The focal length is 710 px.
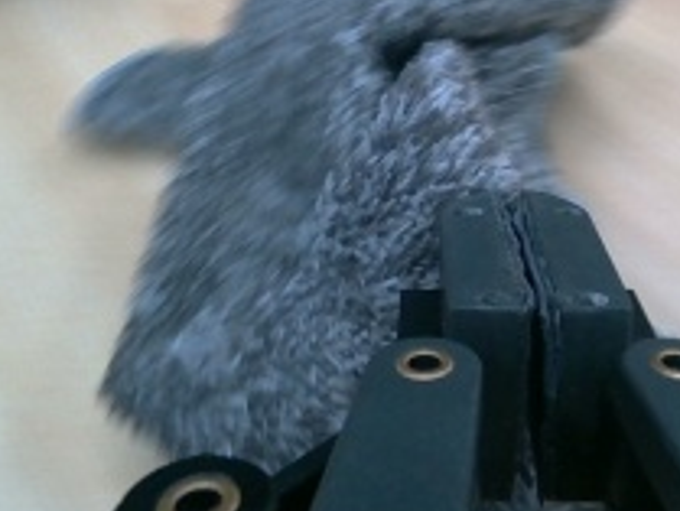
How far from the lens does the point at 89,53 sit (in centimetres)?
25.8

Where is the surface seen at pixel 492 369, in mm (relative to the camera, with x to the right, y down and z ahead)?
(17, 13, 79)

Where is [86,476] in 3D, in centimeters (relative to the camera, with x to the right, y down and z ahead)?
(-5.2, 4.6, 16.1)

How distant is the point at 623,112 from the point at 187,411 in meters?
0.143

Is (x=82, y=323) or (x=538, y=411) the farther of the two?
(x=82, y=323)

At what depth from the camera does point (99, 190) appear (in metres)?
0.215

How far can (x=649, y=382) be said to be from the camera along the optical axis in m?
0.066

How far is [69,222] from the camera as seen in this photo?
209mm

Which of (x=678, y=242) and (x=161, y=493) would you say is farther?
(x=678, y=242)

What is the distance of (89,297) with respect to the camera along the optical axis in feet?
0.626

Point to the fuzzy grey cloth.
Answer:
(317,226)

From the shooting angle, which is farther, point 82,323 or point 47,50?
point 47,50

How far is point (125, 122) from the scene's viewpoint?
0.717 ft

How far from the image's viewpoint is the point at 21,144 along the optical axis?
0.770ft

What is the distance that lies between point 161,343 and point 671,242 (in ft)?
0.387

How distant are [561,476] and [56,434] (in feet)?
0.412

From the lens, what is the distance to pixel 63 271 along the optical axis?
0.650 feet
